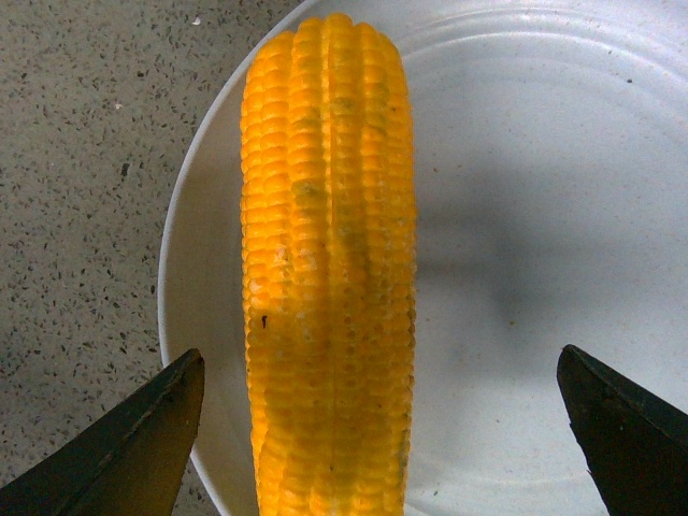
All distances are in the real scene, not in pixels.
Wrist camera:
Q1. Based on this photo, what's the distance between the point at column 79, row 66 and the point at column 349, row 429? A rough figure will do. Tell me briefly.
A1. Looks like 179 millimetres.

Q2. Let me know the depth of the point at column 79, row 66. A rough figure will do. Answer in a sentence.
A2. That's 174 millimetres.

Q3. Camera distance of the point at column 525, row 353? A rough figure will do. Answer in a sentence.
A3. I'd estimate 139 millimetres.

